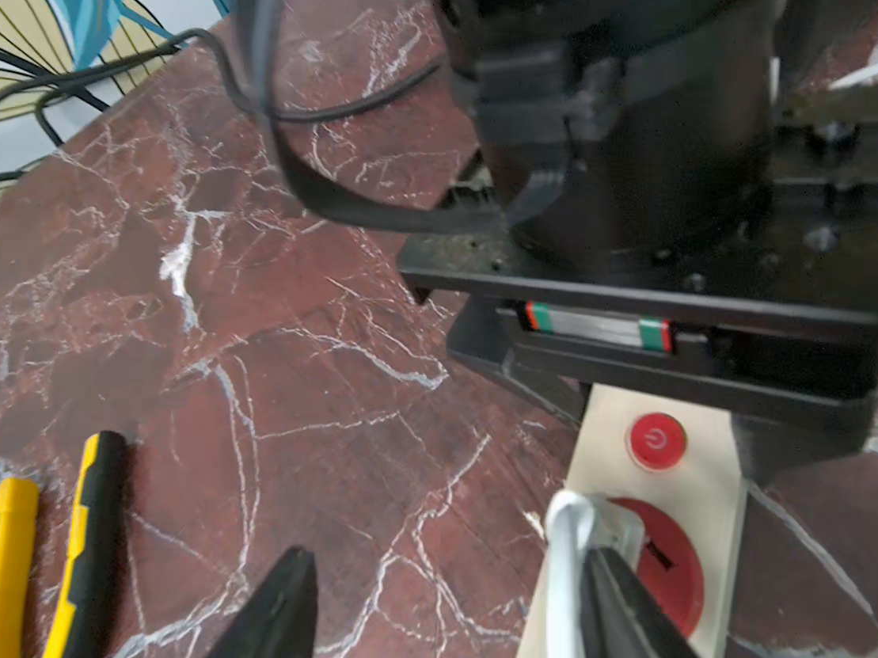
Which way must you shift to be aligned with the red button: left or right?
A. right
B. left
A. right
Going 2.6 cm along the direction the fingers point: short of the red button still?
A. No
B. Yes
B. Yes
